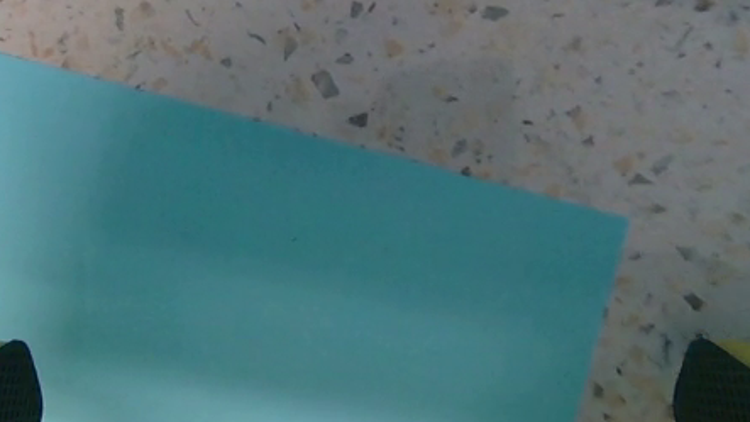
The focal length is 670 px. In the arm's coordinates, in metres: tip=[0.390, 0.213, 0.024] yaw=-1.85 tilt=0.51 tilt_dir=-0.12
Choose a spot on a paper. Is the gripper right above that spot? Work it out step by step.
Paper: at (226, 292)
Where the gripper would land: (361, 352)
Error right in the image ≈ -0.022 m
Error up in the image ≈ 0.009 m
Image right, in the arm's axes = (cos(yaw), sin(yaw)) = (cos(-1.85), sin(-1.85)) = (-0.276, -0.961)
Image up, in the arm's axes = (-sin(yaw), cos(yaw)) = (0.961, -0.276)
Move = error right × image right + error up × image up = -0.022 × (-0.276, -0.961) + 0.009 × (0.961, -0.276) = (0.015, 0.019) m
Target = tip + move = (0.390, 0.213) + (0.015, 0.019) = (0.405, 0.232) m
Distance to move = √(0.015² + 0.019²) = 0.024 m
Lined up (within 0.02 m)? 0.024 ≥ 0.02, so no
